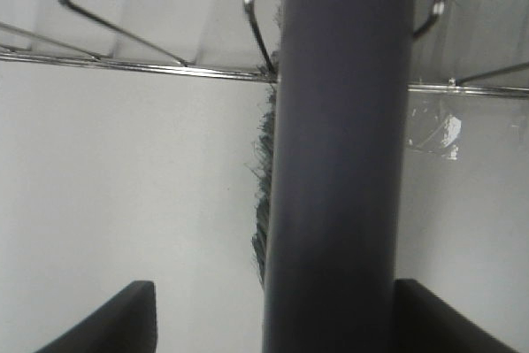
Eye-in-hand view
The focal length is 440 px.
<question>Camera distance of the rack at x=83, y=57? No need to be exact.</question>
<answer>20 centimetres</answer>
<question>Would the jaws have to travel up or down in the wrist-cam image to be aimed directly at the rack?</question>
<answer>up</answer>
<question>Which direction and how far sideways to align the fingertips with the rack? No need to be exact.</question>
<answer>left by 8 centimetres</answer>
